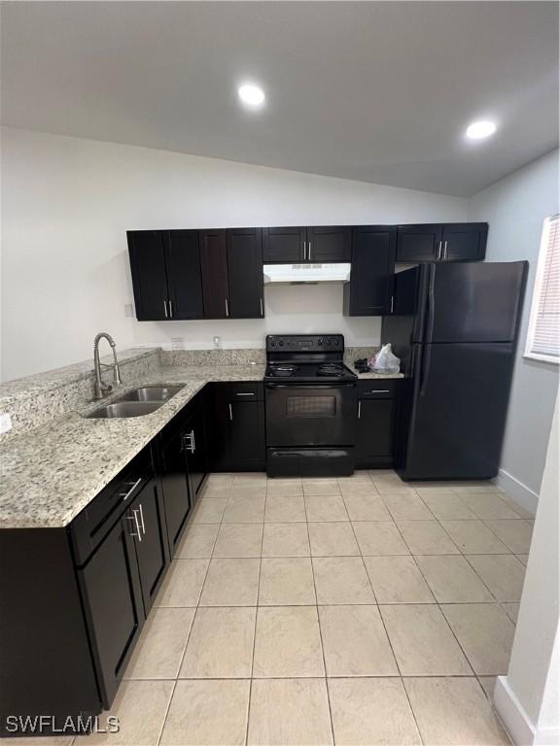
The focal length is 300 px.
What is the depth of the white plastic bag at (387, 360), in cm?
267.6
